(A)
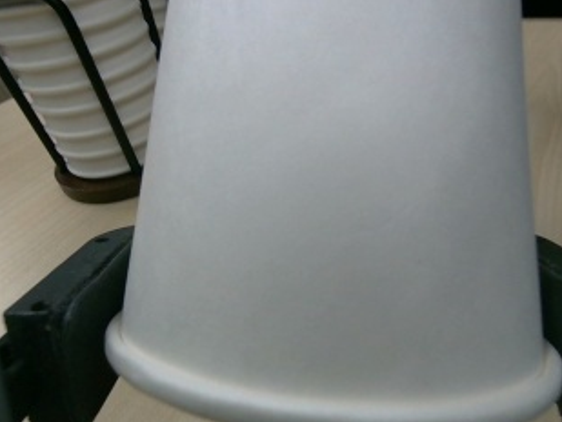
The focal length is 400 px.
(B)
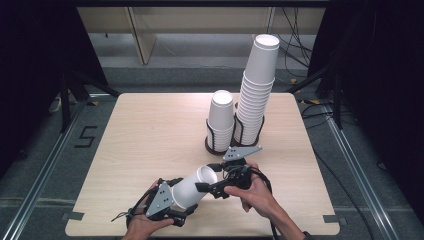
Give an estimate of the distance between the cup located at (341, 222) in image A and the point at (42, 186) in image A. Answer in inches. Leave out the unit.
12.2
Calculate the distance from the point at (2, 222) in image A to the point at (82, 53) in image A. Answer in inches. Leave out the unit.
5.5
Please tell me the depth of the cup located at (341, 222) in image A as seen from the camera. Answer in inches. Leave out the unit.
2.1
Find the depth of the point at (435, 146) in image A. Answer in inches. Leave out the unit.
2.2
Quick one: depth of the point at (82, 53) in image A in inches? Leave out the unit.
8.3
